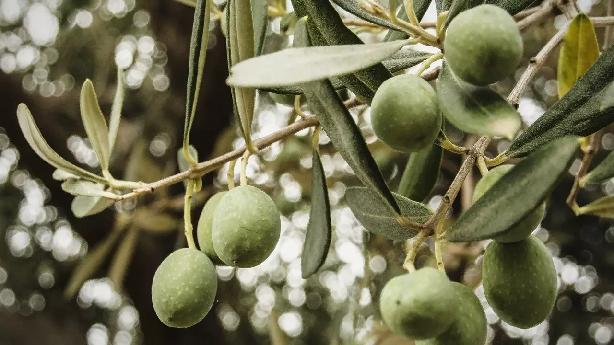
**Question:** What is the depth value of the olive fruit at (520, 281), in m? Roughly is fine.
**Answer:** I'd say 0.20 meters.

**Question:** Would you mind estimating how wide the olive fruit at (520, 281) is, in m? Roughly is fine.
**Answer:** roughly 0.02 meters

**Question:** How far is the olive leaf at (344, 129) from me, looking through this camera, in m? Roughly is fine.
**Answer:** About 0.20 meters from the camera.

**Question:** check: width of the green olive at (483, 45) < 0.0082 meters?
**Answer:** no

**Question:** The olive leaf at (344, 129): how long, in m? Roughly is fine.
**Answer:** Approximately 0.05 meters.

